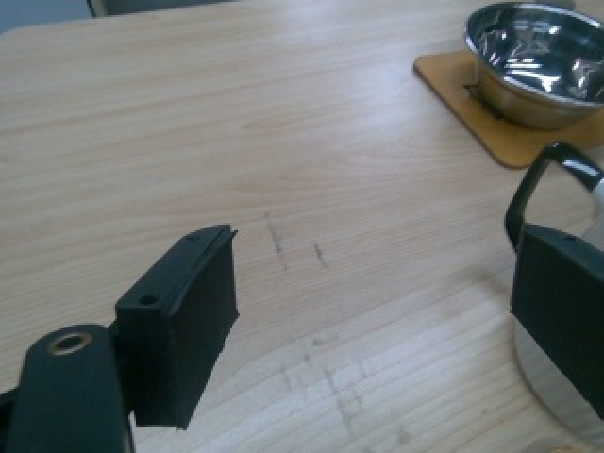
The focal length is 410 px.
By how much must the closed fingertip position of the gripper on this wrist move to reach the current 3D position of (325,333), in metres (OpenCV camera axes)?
(-0.006, 0.047, 0.094)

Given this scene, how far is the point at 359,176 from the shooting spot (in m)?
0.27

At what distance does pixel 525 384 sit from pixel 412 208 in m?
0.12

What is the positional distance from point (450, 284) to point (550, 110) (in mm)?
145

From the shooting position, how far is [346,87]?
327mm

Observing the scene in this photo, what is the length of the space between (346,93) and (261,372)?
0.22 m

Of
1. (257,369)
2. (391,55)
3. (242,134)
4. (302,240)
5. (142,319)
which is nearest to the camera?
(142,319)

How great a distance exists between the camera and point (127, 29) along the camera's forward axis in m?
0.37

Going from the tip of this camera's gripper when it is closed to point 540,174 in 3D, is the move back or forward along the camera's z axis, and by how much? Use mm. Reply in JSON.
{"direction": "forward", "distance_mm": 68}

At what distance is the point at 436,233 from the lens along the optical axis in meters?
0.24

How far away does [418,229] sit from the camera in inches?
9.64

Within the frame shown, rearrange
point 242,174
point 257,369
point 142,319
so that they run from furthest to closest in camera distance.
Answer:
point 242,174, point 257,369, point 142,319

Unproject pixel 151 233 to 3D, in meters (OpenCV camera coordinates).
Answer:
(-0.085, 0.004, 0.239)

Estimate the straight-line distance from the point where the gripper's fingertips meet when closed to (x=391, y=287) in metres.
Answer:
0.12

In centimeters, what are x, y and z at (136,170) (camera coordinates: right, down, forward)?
(-10.4, -3.5, 26.7)

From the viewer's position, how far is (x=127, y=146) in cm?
28.0

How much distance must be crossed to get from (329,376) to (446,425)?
2.25 inches

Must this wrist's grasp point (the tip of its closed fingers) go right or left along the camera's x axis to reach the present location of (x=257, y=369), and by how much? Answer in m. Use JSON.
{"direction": "left", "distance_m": 0.039}

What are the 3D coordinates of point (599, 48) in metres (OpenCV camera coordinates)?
(0.234, -0.141, 0.303)

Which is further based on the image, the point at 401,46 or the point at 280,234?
the point at 401,46

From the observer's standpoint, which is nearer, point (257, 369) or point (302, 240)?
point (257, 369)

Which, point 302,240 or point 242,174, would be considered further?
point 242,174

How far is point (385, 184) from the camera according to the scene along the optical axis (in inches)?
10.47

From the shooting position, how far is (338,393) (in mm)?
188

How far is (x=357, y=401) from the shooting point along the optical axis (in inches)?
7.33

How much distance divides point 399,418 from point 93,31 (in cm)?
38.3

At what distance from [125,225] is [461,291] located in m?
0.19
